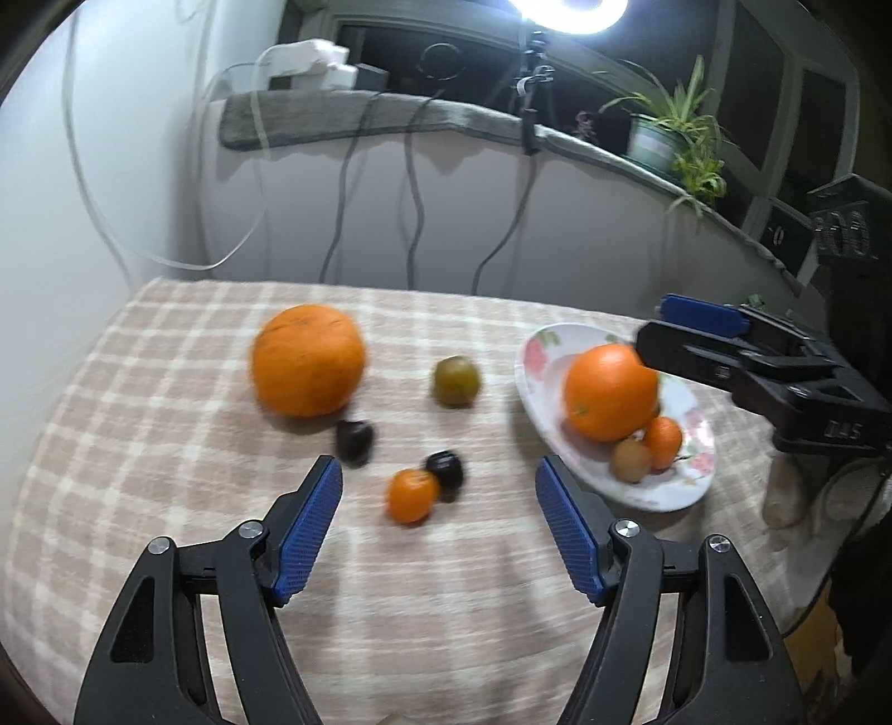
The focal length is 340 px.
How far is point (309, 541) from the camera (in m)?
0.084
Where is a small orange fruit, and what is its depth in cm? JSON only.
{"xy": [664, 436], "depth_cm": 19.3}
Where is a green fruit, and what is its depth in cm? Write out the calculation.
Pixel: (456, 376)
Edges: (456, 356), (456, 406)
Span in pixels = 406 - 356 = 50 px
Physical span ≈ 3.3 cm
Depth = focal length × physical span / span in pixels = 340 × 3.3 / 50 = 22.4 cm
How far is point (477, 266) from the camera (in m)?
0.520
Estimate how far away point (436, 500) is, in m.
0.177
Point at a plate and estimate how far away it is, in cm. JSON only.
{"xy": [546, 356], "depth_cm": 25.3}
